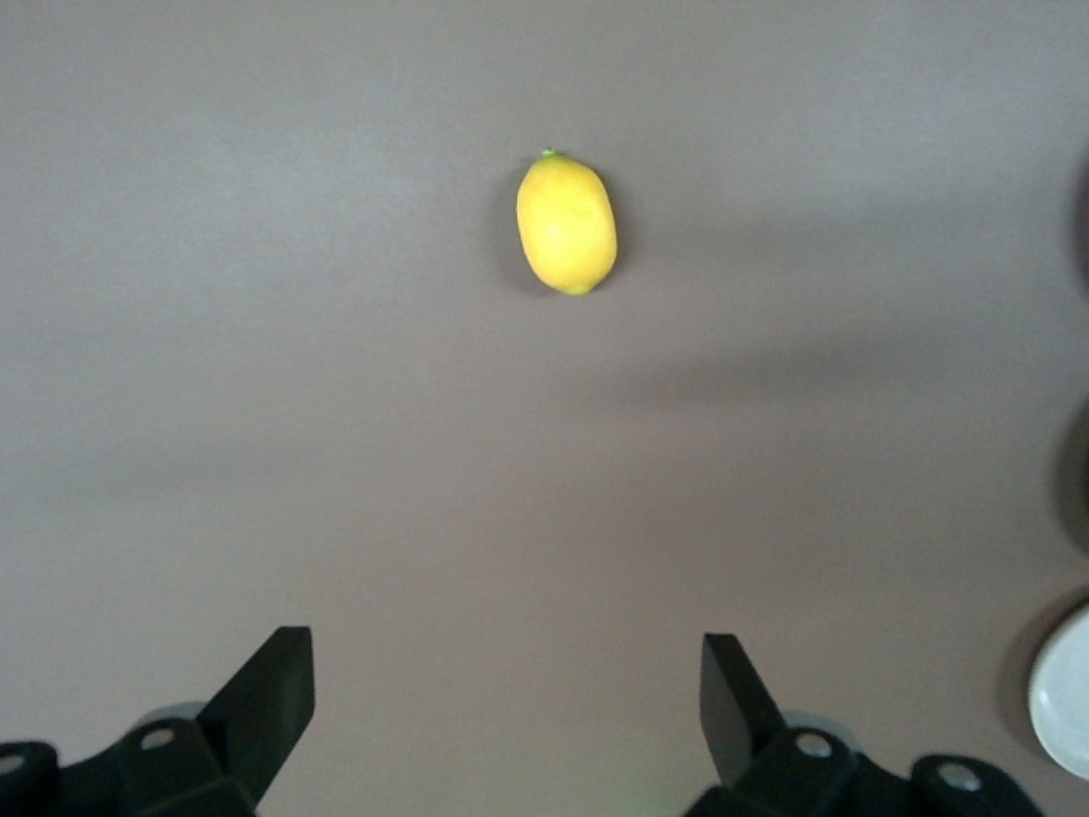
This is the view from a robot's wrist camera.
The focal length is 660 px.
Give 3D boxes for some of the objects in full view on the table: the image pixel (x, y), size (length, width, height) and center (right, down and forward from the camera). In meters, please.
yellow lemon: [565, 218]; [0.085, 0.059, 0.052]; [0.015, -0.121, 0.434] m

